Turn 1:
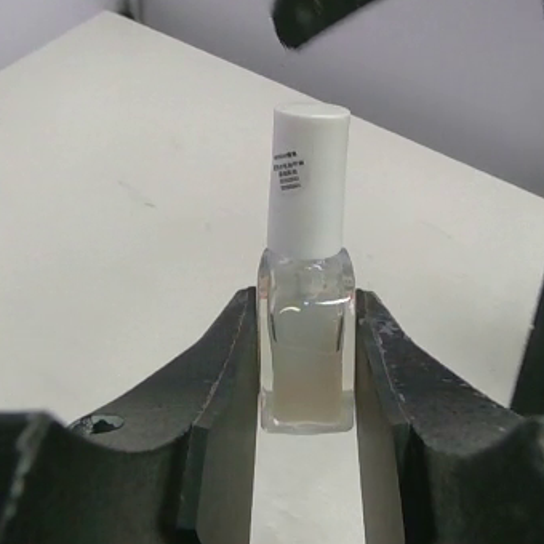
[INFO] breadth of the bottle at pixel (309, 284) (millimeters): 20
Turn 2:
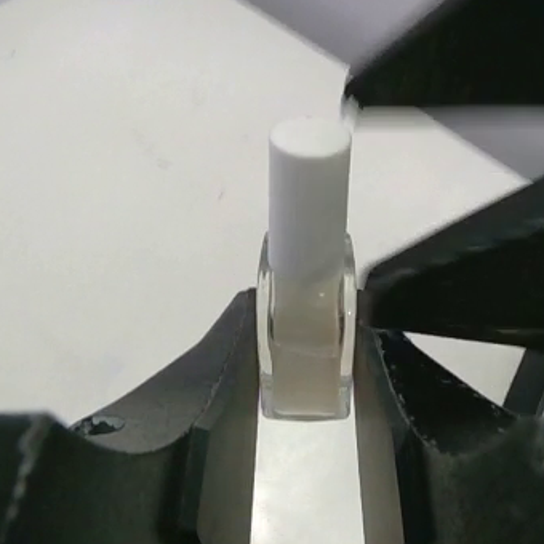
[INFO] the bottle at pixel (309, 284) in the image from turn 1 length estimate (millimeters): 71
